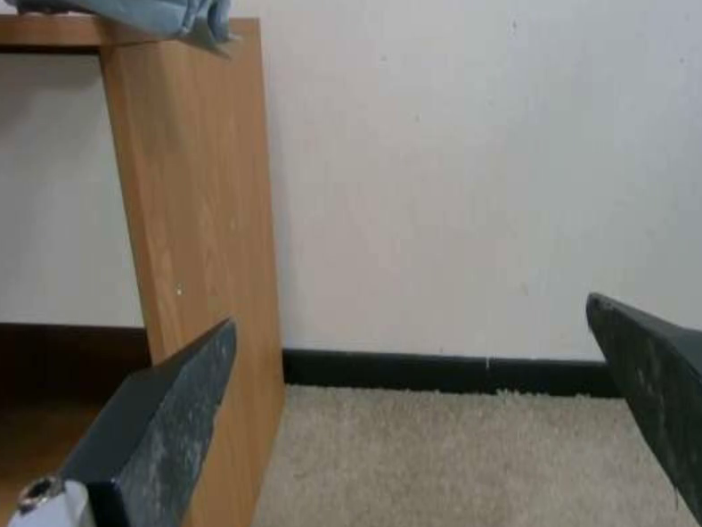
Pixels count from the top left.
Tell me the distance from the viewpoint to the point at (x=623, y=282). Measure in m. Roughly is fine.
In camera coordinates, the point at (x=623, y=282) has a depth of 0.71 meters.
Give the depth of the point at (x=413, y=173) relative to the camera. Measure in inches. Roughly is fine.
The point at (x=413, y=173) has a depth from the camera of 27 inches.
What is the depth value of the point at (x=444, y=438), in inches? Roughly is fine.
From the lens, the point at (x=444, y=438) is about 28 inches away.
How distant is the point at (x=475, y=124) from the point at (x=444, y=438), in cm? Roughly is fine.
Straight-line distance, the point at (x=444, y=438) to the point at (x=475, y=124): 38 centimeters.
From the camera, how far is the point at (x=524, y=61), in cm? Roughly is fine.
The point at (x=524, y=61) lies at roughly 61 centimeters from the camera.
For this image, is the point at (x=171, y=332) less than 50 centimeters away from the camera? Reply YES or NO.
YES
